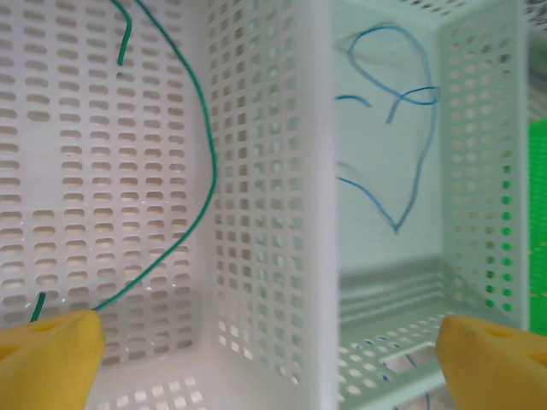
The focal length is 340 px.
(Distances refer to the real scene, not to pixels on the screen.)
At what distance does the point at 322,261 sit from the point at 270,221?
3.8 centimetres

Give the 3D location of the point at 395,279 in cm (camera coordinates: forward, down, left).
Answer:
(33.8, 7.3, -12.9)

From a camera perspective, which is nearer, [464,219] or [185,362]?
[185,362]

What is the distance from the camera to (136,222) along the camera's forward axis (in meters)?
0.218

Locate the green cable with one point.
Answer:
(214, 172)

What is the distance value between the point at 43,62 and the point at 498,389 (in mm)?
249

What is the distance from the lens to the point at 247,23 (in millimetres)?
194

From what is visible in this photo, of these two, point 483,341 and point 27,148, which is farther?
point 27,148

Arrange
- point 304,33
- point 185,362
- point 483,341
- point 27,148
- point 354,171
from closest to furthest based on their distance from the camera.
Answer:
point 483,341 < point 304,33 < point 27,148 < point 185,362 < point 354,171

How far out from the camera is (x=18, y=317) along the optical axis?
0.189 metres

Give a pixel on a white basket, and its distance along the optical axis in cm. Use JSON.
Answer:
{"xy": [256, 128], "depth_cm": 19.3}

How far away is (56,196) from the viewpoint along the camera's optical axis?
0.196m

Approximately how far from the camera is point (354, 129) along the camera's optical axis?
1.014ft

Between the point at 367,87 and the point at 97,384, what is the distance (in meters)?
0.320

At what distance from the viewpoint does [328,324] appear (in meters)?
0.168

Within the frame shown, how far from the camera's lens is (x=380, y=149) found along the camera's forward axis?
32.6cm

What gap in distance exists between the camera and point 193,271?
0.236 meters

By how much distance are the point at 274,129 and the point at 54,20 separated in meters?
0.146

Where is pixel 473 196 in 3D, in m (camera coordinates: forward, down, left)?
(0.337, -0.011, -0.209)
